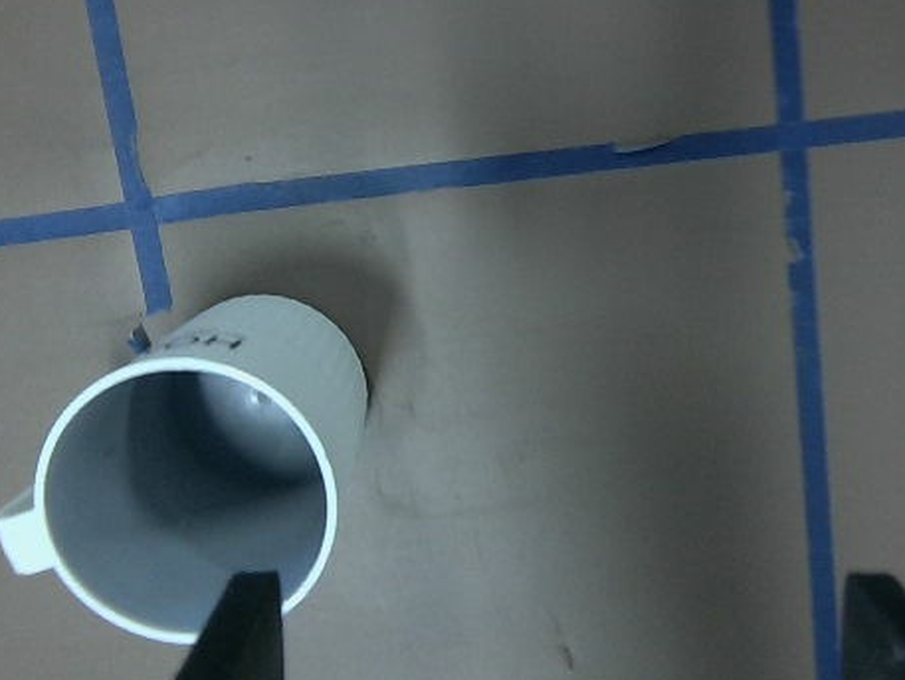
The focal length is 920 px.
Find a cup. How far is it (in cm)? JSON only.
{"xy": [195, 468], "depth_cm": 29.4}
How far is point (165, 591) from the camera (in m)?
0.252
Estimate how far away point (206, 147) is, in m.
0.285
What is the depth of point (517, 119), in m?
0.281
